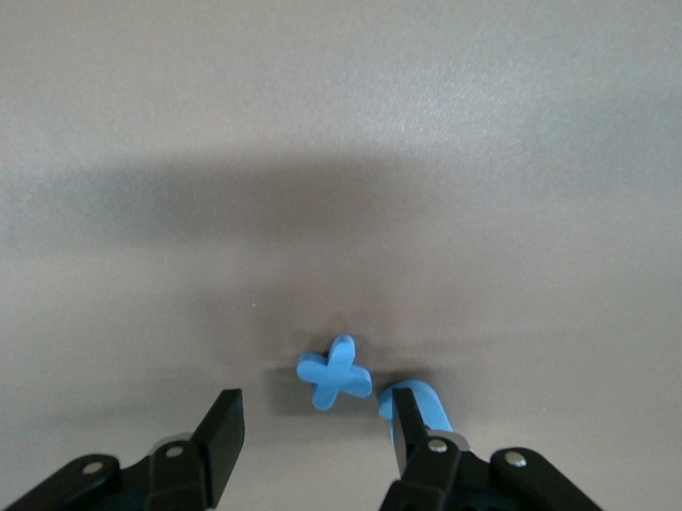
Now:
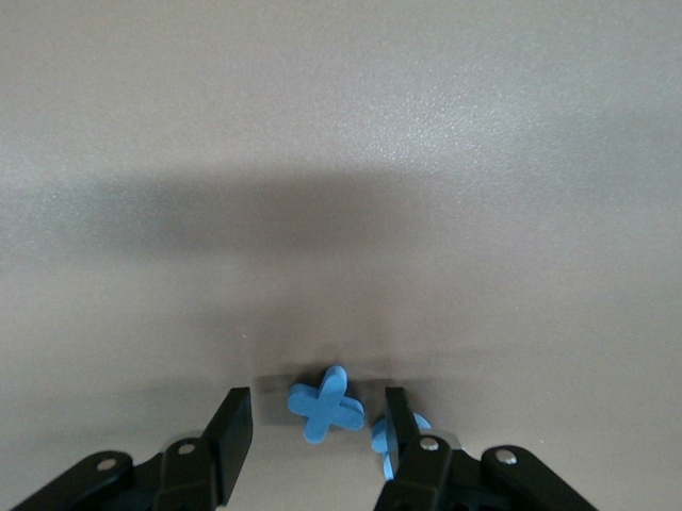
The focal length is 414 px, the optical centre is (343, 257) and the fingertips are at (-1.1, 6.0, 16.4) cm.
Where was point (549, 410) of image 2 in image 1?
[553, 396]
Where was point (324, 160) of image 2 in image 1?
[327, 144]
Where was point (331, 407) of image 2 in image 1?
[339, 374]
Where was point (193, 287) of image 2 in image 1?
[197, 271]
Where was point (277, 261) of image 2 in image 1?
[281, 244]
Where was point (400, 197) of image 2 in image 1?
[403, 181]
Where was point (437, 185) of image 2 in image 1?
[440, 170]
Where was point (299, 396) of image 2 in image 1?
[308, 364]
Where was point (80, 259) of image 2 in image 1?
[80, 245]
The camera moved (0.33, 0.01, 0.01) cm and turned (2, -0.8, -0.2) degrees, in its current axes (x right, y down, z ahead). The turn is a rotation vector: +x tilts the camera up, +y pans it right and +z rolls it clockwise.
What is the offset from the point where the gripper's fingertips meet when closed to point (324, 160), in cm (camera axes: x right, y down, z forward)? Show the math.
Match in image 1: (327, 144)
Lens distortion: small
Corrected for the turn = (327, 144) rotated by (-2, 0.8, 0.2) degrees = (333, 159)
Disparity in x = 333 - 324 = 9 px, too small to triangulate
Estimated depth ≈ 14.4 cm
Right of the camera = (x - centre x) · depth / focal length = (324 - 343) · 14.4 / 414 = -0.7 cm
Down from the camera = (y - centre y) · depth / focal length = (160 - 257) · 14.4 / 414 = -3.4 cm
Offset = (right, down, depth) - fingertips = (-0.7, -3.4, 14.4) - (-1.1, 6.0, 16.4) = (0.4, -9.4, -2.0) cm
Is that point where the fingertips would close? no
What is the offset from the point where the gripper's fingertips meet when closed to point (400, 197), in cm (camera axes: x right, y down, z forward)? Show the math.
Match in image 1: (403, 181)
Lens distortion: small
Corrected for the turn = (403, 181) rotated by (-2, 0.8, 0.2) degrees = (409, 196)
Disparity in x = 409 - 400 = 9 px, too small to triangulate
Estimated depth ≈ 14.6 cm
Right of the camera = (x - centre x) · depth / focal length = (400 - 343) · 14.6 / 414 = 2.0 cm
Down from the camera = (y - centre y) · depth / focal length = (197 - 257) · 14.6 / 414 = -2.1 cm
Offset = (right, down, depth) - fingertips = (2.0, -2.1, 14.6) - (-1.1, 6.0, 16.4) = (3.1, -8.1, -1.8) cm
Is that point where the fingertips would close? no
